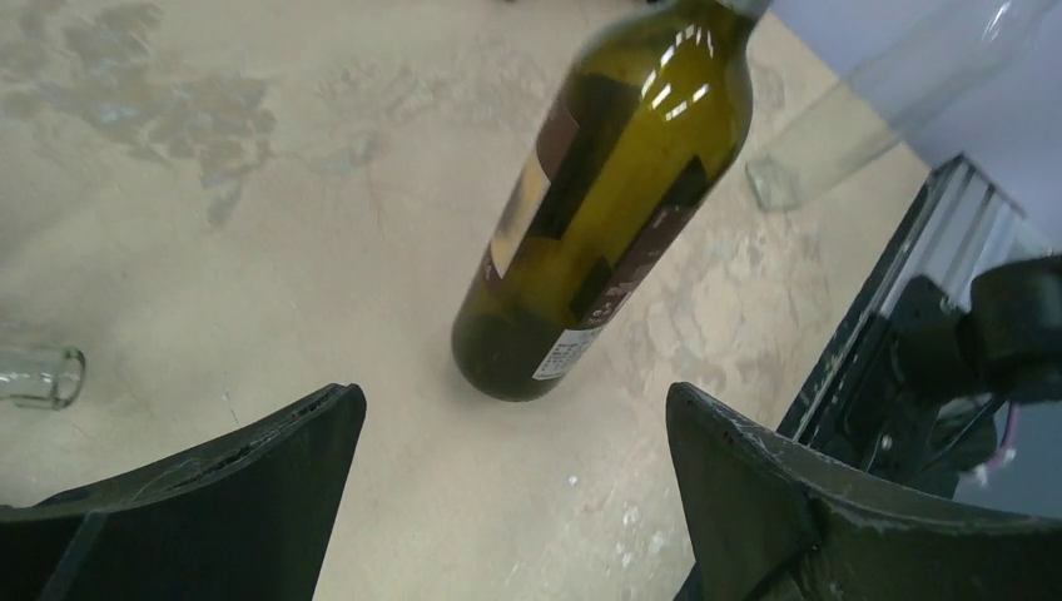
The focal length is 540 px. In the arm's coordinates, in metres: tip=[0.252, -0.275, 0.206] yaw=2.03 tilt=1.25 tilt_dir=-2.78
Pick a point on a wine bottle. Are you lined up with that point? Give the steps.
Wine bottle: pixel (639, 140)
Going straight down, the gripper lands at: (430, 471)
Offset right in the image ~ 0.043 m
Offset up in the image ~ 0.093 m
Image right, in the arm's axes = (cos(yaw), sin(yaw)) = (cos(2.03), sin(2.03)) = (-0.443, 0.896)
Image up, in the arm's axes = (-sin(yaw), cos(yaw)) = (-0.896, -0.443)
Move = offset right * image right + offset up * image up = 0.043 * (-0.443, 0.896) + 0.093 * (-0.896, -0.443) = (-0.102, -0.003) m
Goal = tip + move = (0.252, -0.275) + (-0.102, -0.003) = (0.150, -0.278) m
Distance to move = sqrt((-0.102)**2 + (-0.003)**2) = 0.102 m
Lined up (within 0.02 m)? 0.102 >= 0.02, so no
